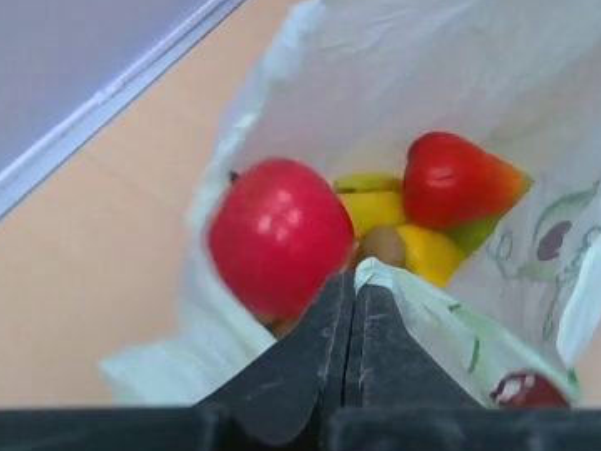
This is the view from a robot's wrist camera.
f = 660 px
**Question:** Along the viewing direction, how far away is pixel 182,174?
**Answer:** 0.675 metres

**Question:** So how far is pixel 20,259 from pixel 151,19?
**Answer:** 0.295 metres

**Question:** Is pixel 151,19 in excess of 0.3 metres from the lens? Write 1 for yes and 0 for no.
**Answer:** 1

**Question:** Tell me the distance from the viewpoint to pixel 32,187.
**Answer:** 0.677 metres

